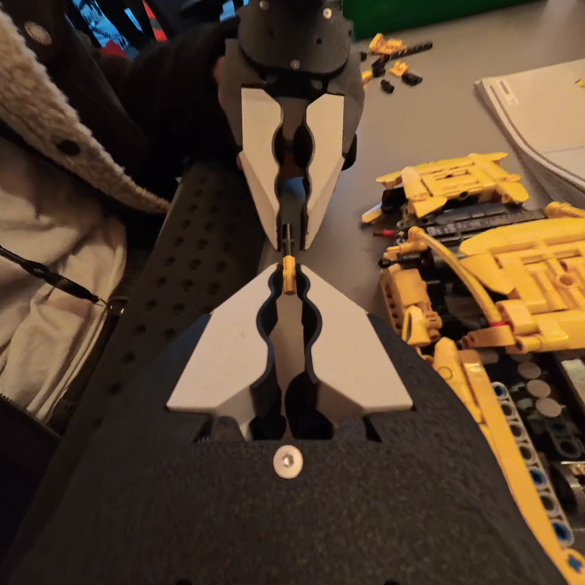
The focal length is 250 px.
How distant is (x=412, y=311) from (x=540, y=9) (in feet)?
1.69

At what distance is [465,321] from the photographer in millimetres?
140

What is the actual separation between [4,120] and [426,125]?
380mm

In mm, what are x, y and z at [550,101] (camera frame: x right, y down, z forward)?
(257, -190, 244)

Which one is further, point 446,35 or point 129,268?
point 446,35

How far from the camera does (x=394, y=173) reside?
0.679 feet

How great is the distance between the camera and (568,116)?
9.07 inches

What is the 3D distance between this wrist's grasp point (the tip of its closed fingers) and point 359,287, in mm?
72

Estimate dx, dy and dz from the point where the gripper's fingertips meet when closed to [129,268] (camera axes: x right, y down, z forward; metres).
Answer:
(-0.193, -0.013, 0.140)

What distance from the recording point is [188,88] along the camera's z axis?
0.26m

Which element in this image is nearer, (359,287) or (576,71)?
(359,287)

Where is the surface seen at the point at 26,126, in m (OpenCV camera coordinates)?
(-0.205, -0.128, 0.189)

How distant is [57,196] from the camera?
240mm

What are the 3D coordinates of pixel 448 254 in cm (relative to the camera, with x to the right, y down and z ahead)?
(8.2, -2.0, 12.9)

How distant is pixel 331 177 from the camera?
6.24 inches

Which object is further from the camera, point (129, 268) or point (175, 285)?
point (129, 268)

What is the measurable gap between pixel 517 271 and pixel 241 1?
991 mm

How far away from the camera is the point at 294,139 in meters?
0.19

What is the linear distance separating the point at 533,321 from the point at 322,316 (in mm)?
88

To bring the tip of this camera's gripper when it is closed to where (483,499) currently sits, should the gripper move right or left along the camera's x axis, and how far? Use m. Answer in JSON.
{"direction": "right", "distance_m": 0.038}

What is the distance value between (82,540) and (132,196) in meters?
0.31

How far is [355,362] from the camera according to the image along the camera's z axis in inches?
2.98

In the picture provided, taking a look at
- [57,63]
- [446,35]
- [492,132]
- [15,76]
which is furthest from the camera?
[446,35]

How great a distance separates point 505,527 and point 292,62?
0.22 metres

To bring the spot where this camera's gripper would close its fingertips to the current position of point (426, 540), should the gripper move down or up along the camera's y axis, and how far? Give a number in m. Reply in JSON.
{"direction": "down", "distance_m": 0.056}

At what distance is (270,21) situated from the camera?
0.15m

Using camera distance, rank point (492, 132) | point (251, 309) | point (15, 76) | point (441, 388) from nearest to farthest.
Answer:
1. point (441, 388)
2. point (251, 309)
3. point (15, 76)
4. point (492, 132)
